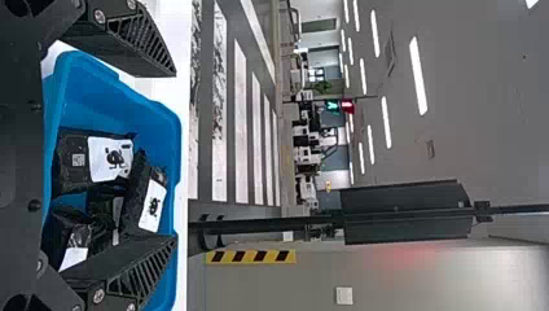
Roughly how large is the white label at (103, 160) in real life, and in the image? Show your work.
True size ≈ 5.3 cm
Opposite edges: (89, 160), (131, 160)
Size in the image = 131 - 89 = 42 px
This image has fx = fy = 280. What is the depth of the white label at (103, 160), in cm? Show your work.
Distance = focal length * true size / size in the image = 280 * 5.3 / 42 = 35.3 cm
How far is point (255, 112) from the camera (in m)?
4.764
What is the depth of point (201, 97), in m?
2.634
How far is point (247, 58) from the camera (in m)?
4.555
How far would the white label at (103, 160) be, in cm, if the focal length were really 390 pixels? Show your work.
Distance = focal length * true size / size in the image = 390 * 5.3 / 42 = 49.2 cm
